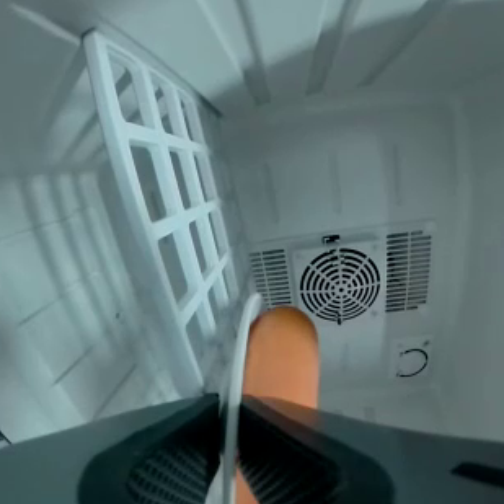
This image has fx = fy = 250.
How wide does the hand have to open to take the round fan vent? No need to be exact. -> 0.08 meters
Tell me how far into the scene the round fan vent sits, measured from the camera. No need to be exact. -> 0.23 meters
